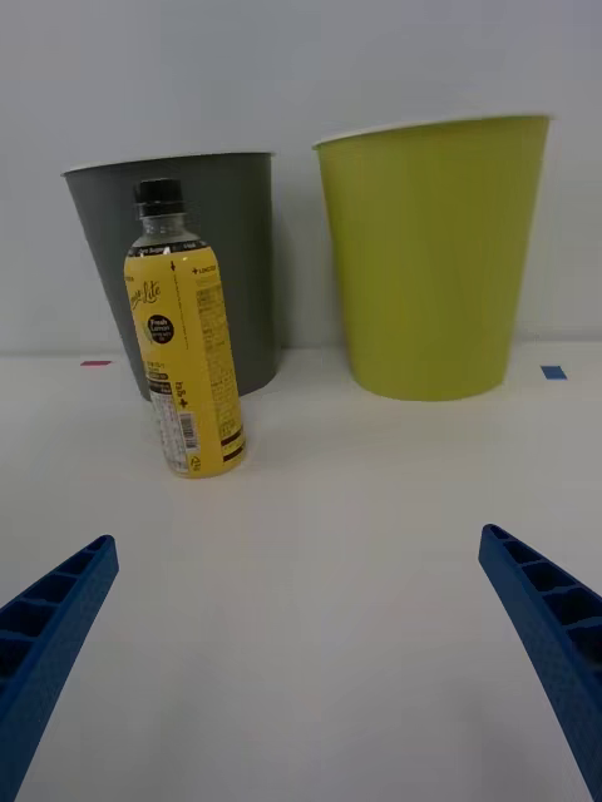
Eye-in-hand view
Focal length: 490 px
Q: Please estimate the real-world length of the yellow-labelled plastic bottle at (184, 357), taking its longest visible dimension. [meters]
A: 0.203 m.
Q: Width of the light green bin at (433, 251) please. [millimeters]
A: 172 mm.
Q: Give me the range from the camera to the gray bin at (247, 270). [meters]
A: 0.468 m.
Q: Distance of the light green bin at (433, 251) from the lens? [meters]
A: 0.393 m.
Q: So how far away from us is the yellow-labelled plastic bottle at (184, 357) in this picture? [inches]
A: 12.9 in.
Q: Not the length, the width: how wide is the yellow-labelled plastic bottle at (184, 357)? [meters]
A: 0.062 m.
